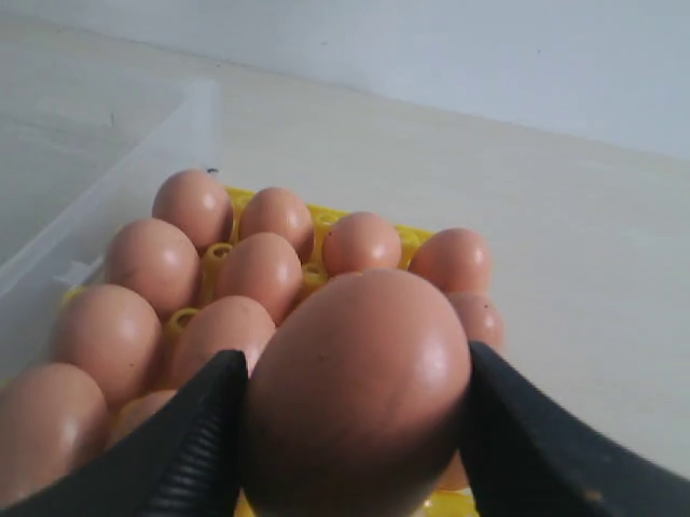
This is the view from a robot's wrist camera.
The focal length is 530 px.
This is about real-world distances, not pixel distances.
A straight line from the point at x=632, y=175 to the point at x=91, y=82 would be 49.2 cm long.
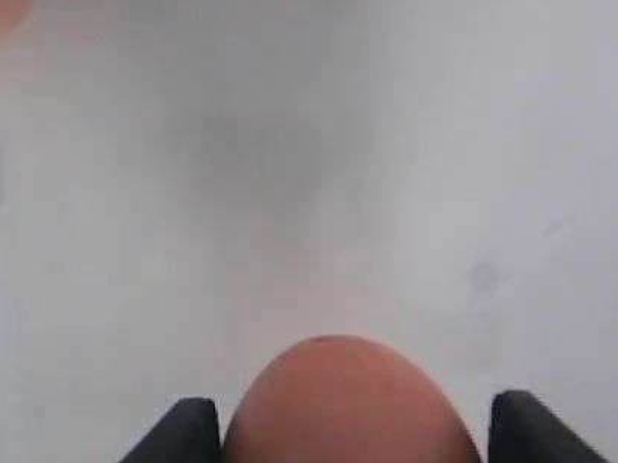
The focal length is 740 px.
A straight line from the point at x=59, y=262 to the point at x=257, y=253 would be 4.1 cm long.
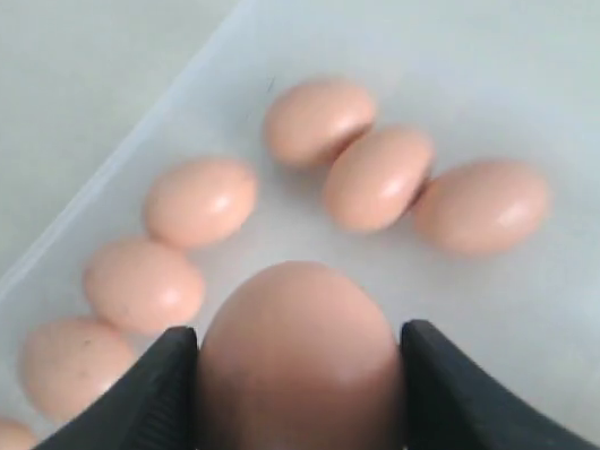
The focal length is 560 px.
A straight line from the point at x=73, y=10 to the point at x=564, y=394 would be 38.1 cm long.
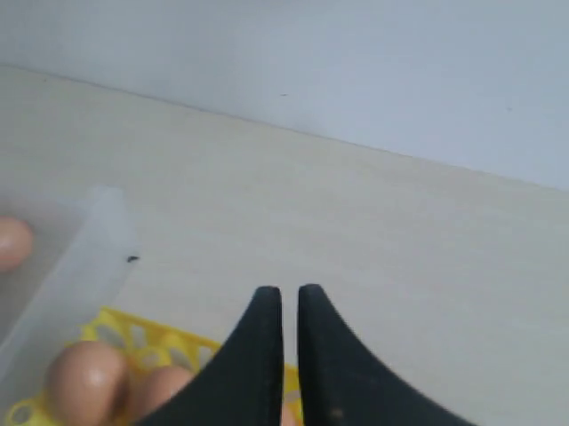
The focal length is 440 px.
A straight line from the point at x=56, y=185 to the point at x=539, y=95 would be 43.1 cm long.
